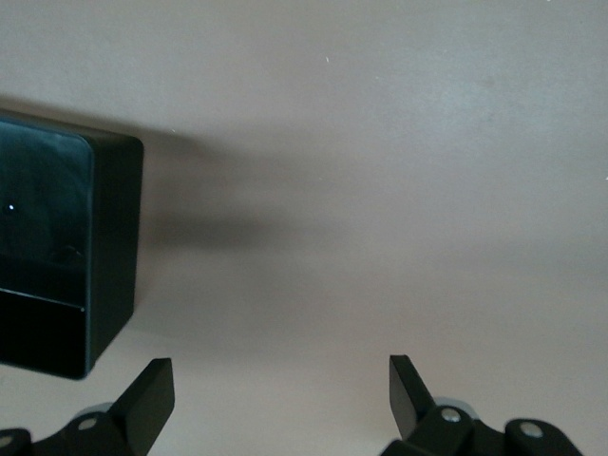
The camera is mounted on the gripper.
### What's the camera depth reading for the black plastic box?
40.2 cm.

